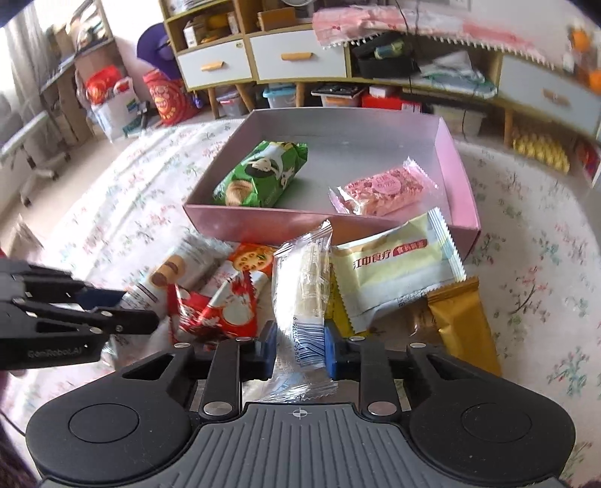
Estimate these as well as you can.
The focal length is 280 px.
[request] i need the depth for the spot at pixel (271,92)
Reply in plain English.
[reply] From the look of it, the spot at pixel (271,92) is 103.1 cm from the camera.
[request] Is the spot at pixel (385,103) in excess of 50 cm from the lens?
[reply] Yes
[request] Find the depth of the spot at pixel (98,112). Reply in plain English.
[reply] From where the picture was taken, the spot at pixel (98,112) is about 122.5 cm away.
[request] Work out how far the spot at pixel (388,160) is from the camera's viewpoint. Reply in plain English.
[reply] In camera coordinates, the spot at pixel (388,160) has a depth of 30.7 cm.
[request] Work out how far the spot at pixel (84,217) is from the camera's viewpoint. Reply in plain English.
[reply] Measured from the camera, the spot at pixel (84,217) is 34.3 cm away.
